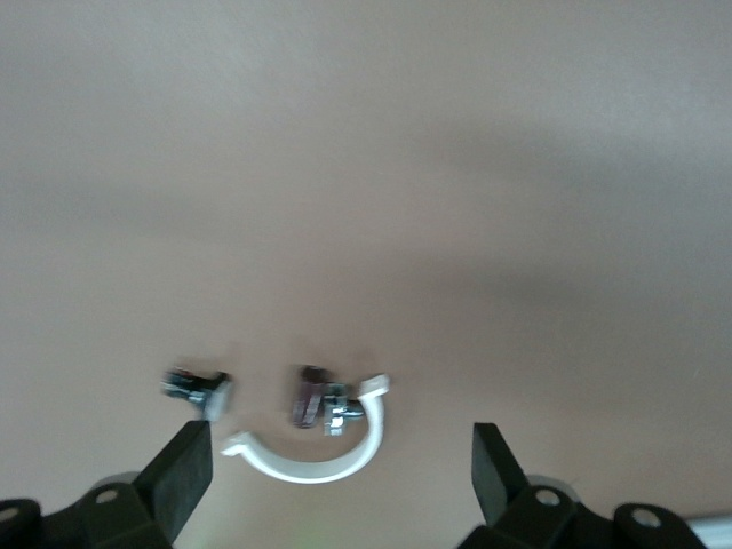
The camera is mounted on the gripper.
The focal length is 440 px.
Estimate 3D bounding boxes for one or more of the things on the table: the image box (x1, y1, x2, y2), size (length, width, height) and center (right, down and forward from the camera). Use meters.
1. white curved plastic handle: [221, 375, 389, 484], [0.198, 0.100, 0.021], [-0.047, 0.183, 0.487] m

